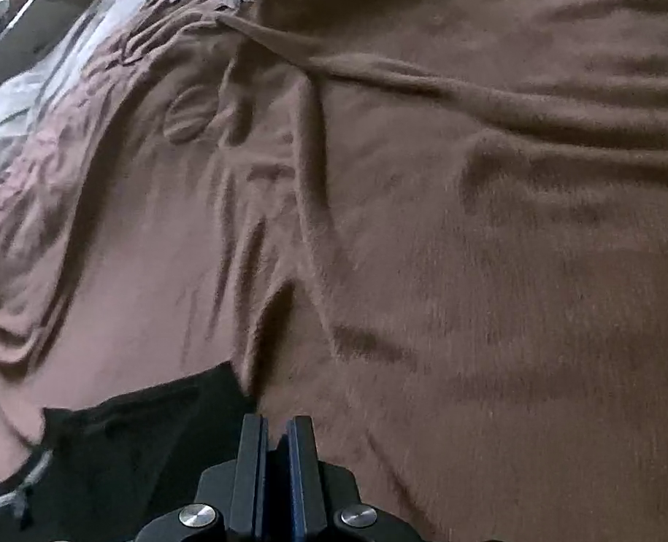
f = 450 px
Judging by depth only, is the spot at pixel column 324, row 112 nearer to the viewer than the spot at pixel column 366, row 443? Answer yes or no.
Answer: No
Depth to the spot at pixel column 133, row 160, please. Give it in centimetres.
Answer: 40.2
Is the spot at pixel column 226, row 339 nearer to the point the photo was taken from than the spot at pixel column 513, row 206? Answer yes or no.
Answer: No
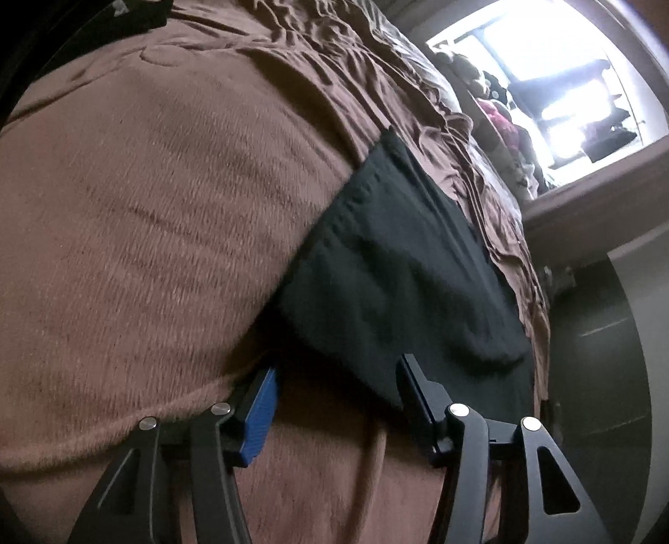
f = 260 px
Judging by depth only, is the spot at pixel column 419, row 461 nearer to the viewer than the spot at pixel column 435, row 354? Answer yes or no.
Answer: Yes
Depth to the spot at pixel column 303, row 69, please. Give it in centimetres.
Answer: 25.6
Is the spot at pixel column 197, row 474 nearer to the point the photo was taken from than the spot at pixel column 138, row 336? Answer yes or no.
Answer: Yes
